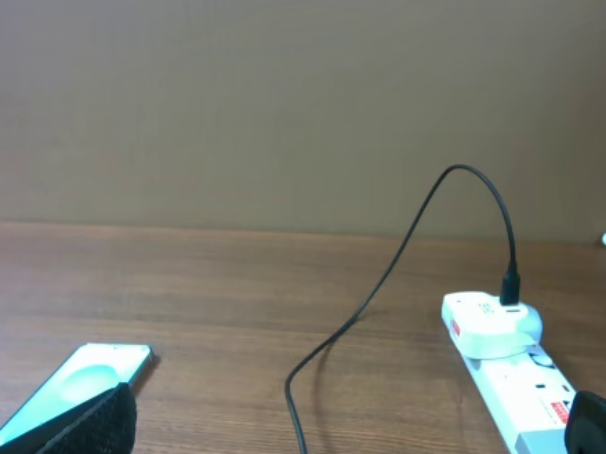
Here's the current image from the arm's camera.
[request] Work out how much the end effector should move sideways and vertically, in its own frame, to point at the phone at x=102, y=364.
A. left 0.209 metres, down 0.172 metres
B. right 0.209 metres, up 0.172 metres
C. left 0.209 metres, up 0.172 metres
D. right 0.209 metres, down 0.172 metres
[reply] A
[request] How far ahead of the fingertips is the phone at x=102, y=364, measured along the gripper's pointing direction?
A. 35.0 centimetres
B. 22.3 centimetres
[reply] B
